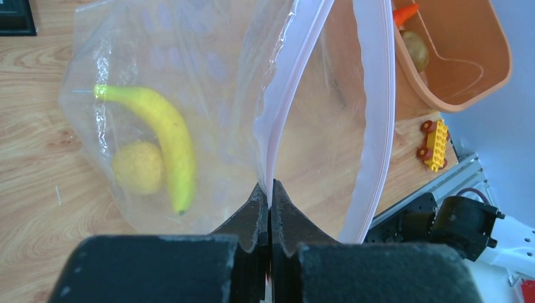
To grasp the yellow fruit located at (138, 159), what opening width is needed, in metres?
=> Close to 0.059 metres.
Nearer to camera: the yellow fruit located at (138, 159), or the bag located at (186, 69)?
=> The yellow fruit.
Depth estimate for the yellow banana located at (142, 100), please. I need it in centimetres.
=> 35.3 centimetres or so.
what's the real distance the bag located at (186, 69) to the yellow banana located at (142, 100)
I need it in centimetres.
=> They're about 7.6 centimetres apart.
